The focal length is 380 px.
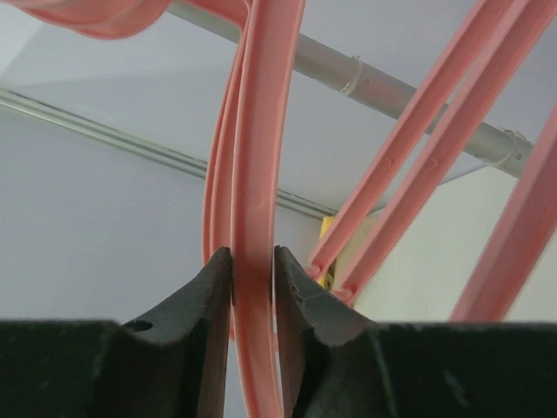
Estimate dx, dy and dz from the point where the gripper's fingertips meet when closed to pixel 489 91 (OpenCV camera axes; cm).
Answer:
(10.9, -7.2, 3.2)

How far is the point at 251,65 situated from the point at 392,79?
0.144 m

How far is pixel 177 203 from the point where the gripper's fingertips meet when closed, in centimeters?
75.4

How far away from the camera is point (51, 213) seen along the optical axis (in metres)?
0.770

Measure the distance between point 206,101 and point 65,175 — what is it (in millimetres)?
385

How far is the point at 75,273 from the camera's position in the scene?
29.98 inches

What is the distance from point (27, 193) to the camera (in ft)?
2.500

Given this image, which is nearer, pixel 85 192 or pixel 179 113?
pixel 179 113

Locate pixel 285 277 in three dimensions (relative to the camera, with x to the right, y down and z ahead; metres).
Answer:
(0.002, 0.020, 0.109)

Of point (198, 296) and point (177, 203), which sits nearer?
point (198, 296)

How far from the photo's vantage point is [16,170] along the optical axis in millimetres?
765

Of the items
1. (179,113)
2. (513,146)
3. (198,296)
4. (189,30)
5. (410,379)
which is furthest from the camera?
(179,113)

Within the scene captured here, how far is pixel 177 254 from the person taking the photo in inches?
33.14

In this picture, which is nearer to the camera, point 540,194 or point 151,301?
point 540,194

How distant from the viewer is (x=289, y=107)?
61.7 cm

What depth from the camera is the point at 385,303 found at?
2.494ft

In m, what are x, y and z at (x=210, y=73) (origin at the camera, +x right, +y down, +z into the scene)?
(-0.108, -0.213, 0.587)

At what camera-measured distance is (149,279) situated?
80.9 cm

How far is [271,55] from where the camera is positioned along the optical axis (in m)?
0.118

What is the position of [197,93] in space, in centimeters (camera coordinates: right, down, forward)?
(-14.1, -19.9, 64.2)

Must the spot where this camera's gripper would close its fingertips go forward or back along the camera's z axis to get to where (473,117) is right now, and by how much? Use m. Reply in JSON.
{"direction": "forward", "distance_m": 0.039}

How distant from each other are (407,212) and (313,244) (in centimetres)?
76.1

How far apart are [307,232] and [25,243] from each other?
638 mm

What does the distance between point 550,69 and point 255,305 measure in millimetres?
479

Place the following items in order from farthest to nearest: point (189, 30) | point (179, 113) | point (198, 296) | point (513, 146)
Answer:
point (179, 113), point (189, 30), point (513, 146), point (198, 296)

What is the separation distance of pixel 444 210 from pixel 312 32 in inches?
15.84

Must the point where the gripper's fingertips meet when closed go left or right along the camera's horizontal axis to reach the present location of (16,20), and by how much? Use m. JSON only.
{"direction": "left", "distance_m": 0.409}
